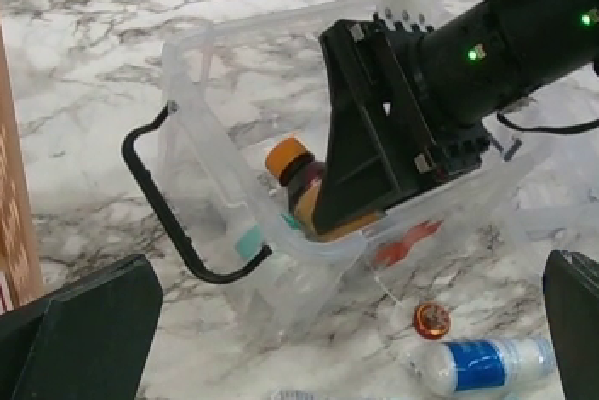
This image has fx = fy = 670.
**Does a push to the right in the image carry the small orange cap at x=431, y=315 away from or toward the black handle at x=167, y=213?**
Away from.

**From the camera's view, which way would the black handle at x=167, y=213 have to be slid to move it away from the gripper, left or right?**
Left.

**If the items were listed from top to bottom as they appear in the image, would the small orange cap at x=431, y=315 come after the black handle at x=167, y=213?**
Yes.

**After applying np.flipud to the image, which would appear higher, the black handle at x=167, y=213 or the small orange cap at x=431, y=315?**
The small orange cap.

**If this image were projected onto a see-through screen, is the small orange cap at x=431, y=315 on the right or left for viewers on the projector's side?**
Right.

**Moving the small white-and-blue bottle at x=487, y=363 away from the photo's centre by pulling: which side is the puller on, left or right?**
Right.

